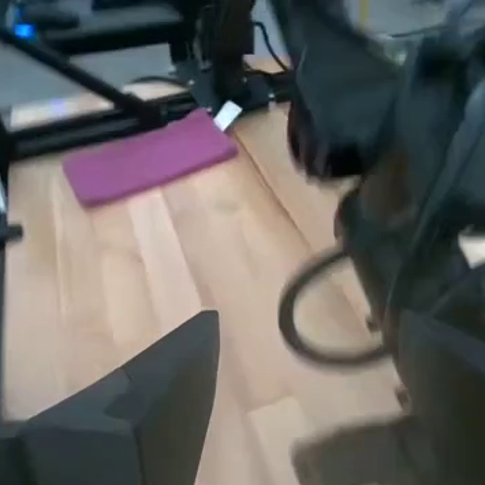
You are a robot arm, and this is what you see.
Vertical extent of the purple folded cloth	1.6 centimeters.
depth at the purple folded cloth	62.1 centimeters.
